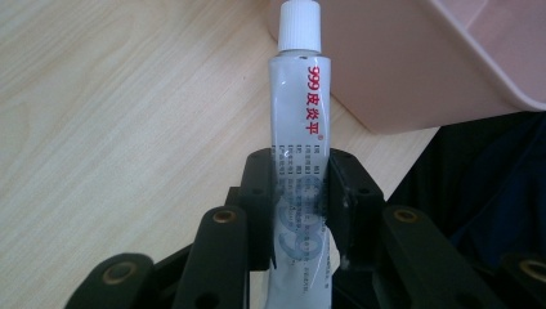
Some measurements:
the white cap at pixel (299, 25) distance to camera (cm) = 9.5
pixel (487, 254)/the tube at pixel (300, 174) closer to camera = tube at pixel (300, 174)
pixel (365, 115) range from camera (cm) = 22.6
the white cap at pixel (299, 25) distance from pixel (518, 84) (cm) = 14.9
